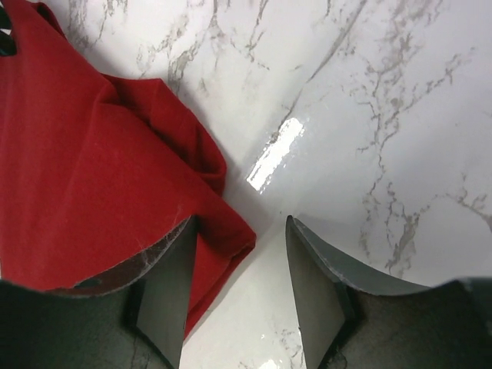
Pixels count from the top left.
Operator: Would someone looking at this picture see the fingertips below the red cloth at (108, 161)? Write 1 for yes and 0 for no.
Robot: 1.
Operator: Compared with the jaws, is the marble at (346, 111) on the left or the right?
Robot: Going by the photo, right.
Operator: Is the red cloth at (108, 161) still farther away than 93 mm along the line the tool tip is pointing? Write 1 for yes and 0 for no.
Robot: 0
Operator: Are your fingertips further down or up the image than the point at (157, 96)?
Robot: In the image, the fingertips appear further down.
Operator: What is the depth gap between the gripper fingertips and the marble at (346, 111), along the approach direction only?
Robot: Estimated 0.03 m.
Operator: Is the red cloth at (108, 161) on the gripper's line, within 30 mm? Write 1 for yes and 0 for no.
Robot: 0
